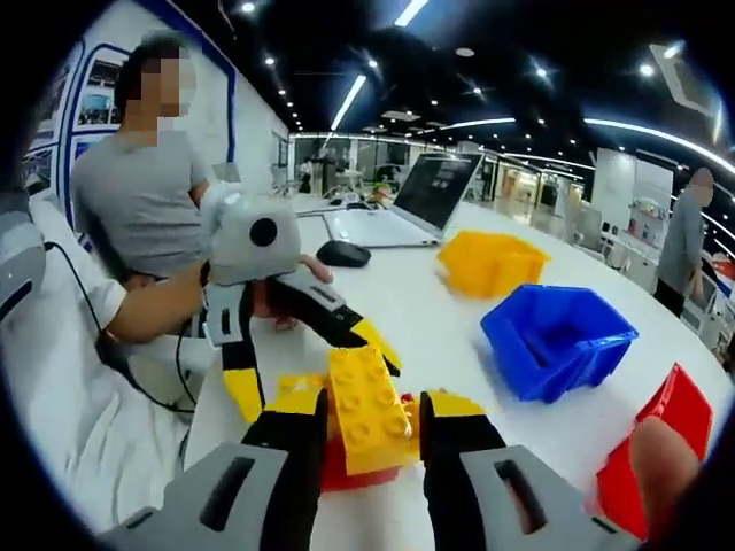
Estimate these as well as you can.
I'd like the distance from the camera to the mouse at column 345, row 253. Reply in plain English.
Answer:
Somewhere near 41.6 cm.
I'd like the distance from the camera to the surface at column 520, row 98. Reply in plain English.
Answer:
260.4 cm.
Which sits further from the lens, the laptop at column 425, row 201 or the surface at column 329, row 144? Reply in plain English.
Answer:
The surface at column 329, row 144 sits farther back.
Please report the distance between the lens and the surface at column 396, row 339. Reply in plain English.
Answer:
Looks like 26.1 cm.
